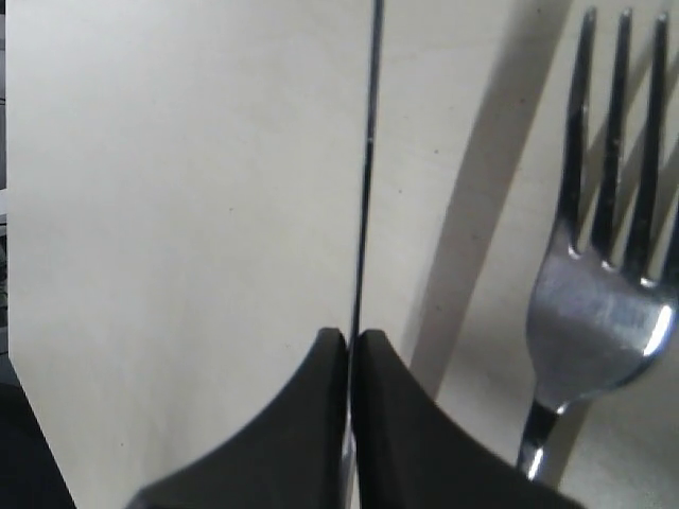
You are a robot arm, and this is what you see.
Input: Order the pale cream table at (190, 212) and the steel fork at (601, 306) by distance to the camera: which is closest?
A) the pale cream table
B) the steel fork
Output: B
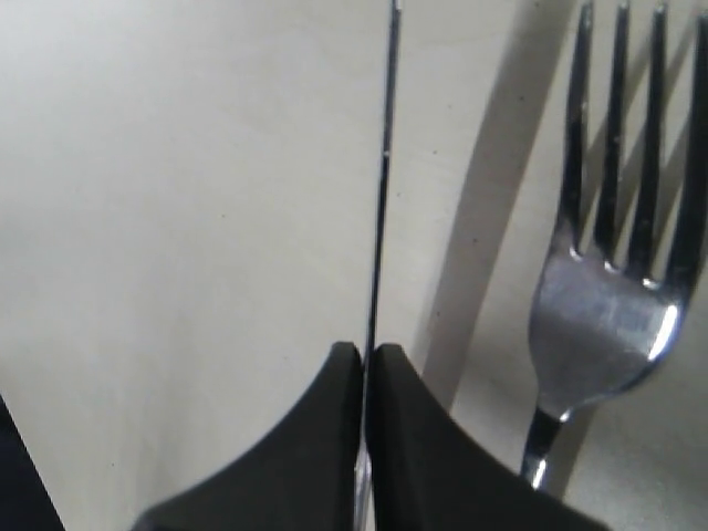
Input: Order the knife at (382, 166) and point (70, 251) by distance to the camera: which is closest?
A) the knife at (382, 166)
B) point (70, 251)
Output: A
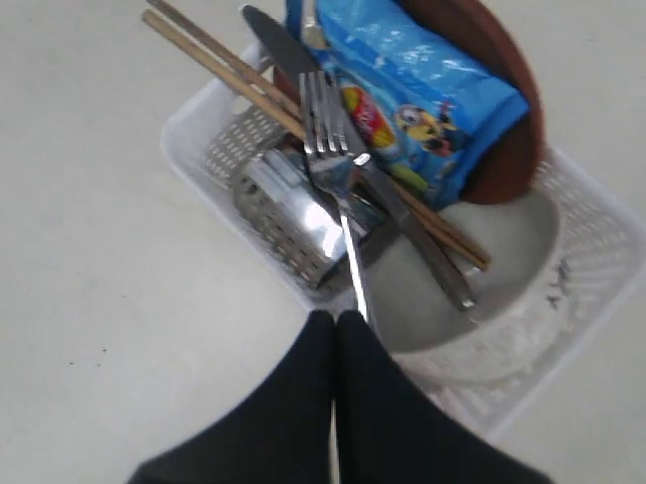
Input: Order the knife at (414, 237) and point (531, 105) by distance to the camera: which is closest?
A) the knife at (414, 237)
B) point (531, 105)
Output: B
